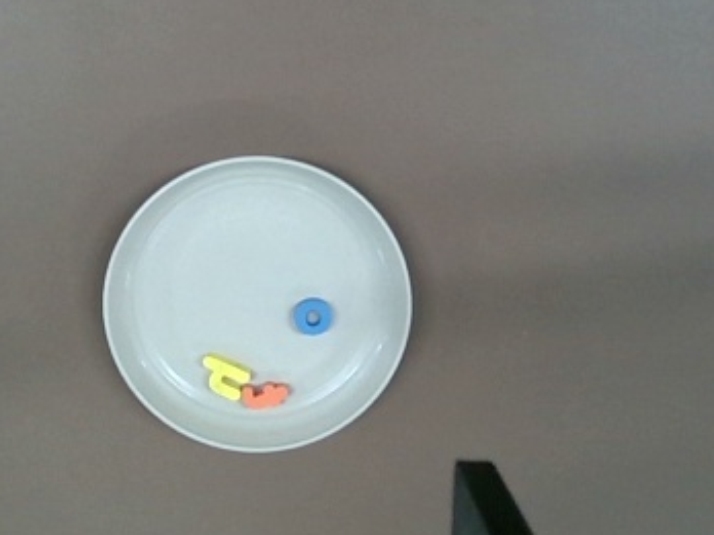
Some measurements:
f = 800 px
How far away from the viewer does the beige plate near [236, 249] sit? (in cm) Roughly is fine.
approximately 52 cm
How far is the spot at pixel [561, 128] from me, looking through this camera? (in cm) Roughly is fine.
approximately 52 cm
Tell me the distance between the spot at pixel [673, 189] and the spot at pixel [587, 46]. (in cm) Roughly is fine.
approximately 11 cm
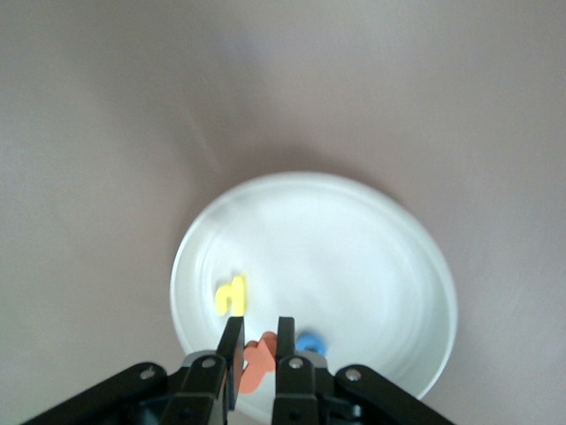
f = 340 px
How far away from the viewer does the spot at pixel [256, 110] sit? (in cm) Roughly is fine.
approximately 23 cm
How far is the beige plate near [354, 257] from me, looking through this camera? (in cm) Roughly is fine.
approximately 24 cm
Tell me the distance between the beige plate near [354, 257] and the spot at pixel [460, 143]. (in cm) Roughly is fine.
approximately 10 cm
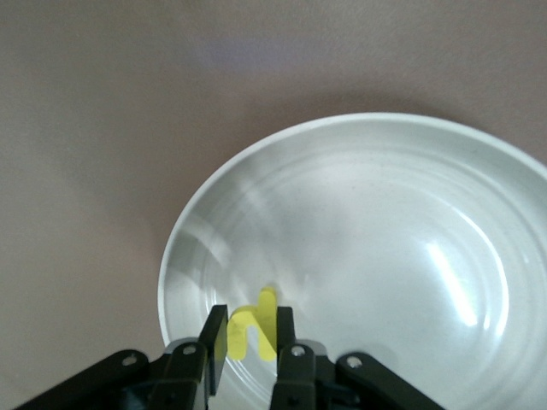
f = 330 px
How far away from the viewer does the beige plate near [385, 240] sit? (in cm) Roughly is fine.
approximately 15 cm
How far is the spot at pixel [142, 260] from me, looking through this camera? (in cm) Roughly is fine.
approximately 19 cm
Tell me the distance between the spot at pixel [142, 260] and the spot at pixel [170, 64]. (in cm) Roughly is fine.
approximately 11 cm
